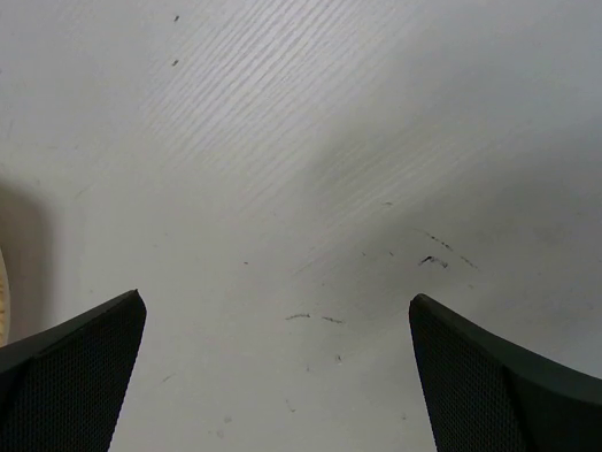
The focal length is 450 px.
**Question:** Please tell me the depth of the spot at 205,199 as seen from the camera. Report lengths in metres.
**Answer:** Around 0.263 metres

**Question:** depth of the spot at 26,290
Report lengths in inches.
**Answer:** Around 12.5 inches

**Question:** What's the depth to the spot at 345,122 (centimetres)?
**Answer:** Around 23.2 centimetres

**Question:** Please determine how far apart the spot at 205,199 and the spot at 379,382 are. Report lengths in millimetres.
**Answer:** Around 152 millimetres

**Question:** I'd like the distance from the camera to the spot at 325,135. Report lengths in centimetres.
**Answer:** Around 23.6 centimetres

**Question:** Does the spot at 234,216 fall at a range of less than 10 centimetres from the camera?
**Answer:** Nope

